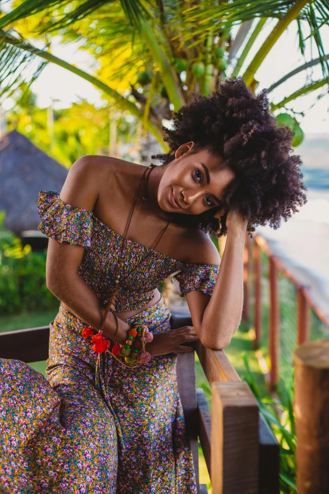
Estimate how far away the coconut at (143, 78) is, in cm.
265.6
